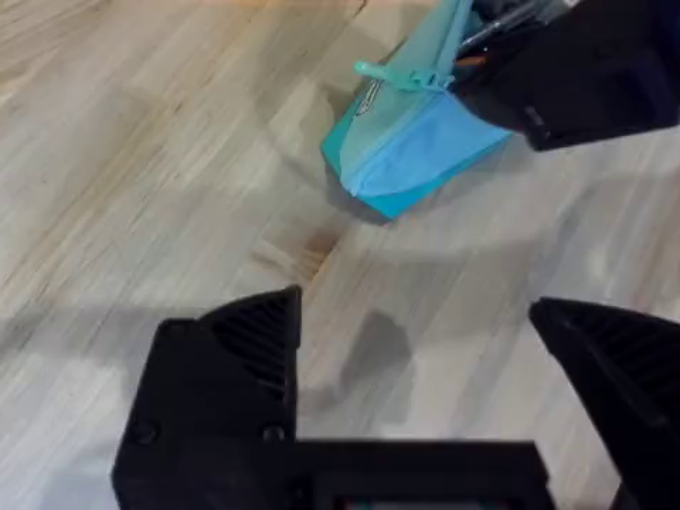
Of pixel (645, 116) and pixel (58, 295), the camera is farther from pixel (58, 295).
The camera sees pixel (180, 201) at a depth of 33.8 cm.
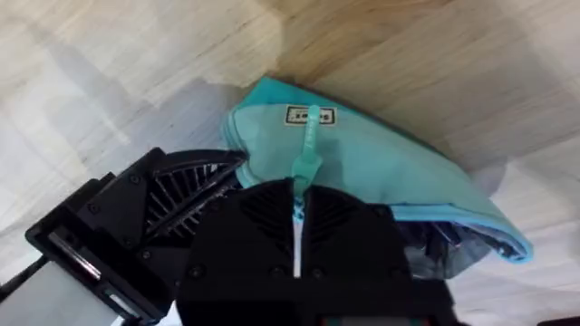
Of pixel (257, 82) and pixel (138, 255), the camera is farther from pixel (257, 82).
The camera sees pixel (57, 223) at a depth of 20.1 cm.
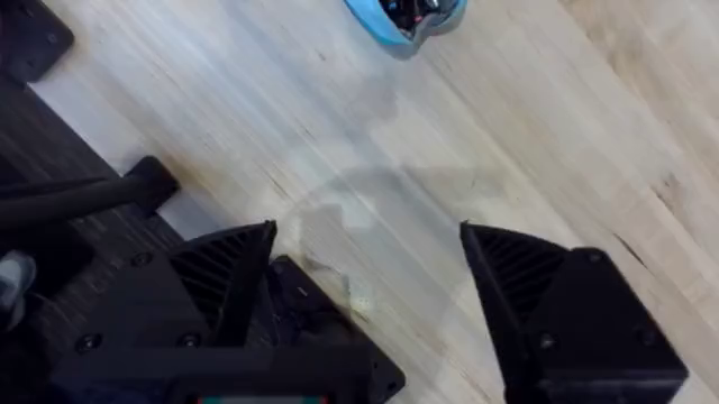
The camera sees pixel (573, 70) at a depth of 41.9 cm.
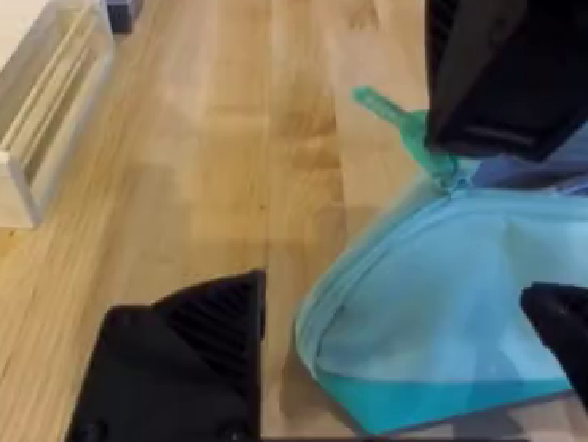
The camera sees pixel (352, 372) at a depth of 24.4 cm.
